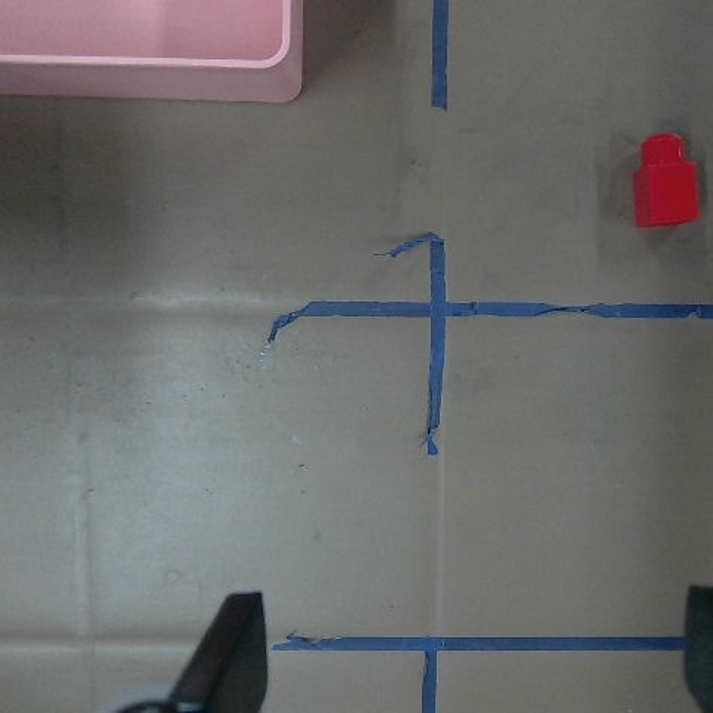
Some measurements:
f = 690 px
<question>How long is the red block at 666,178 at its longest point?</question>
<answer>2.3 inches.</answer>
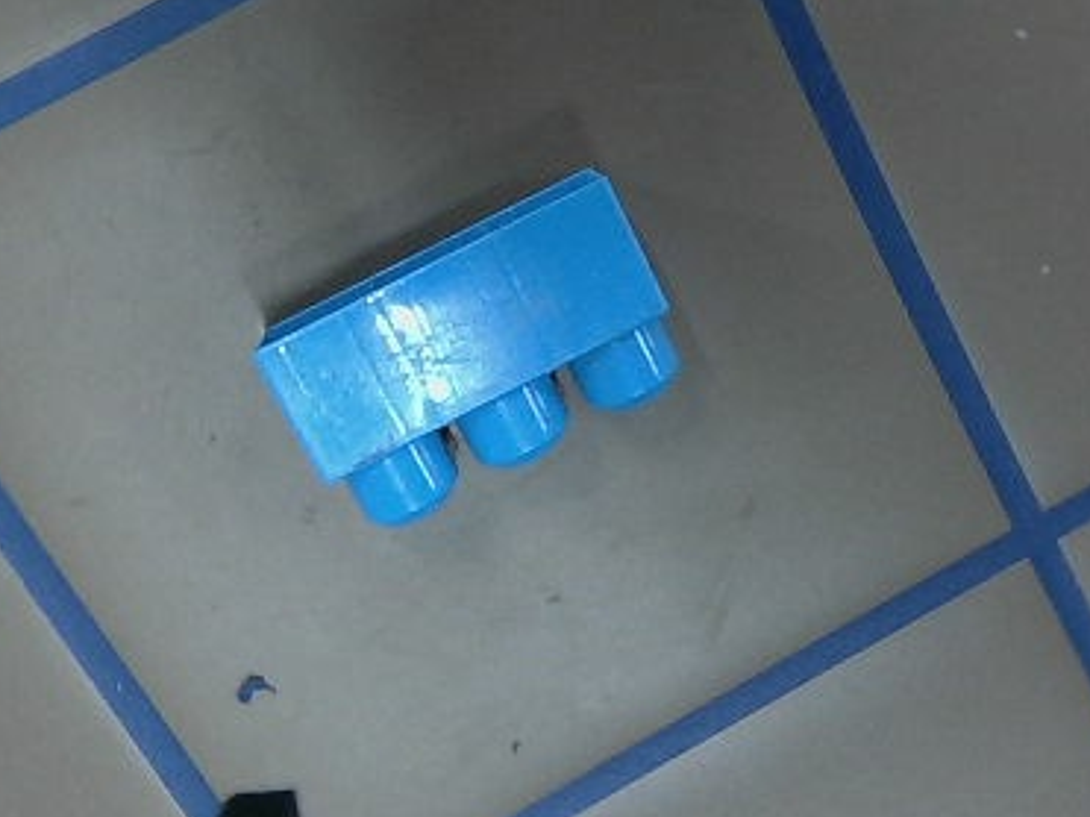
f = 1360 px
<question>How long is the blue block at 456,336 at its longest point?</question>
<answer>3.6 inches.</answer>
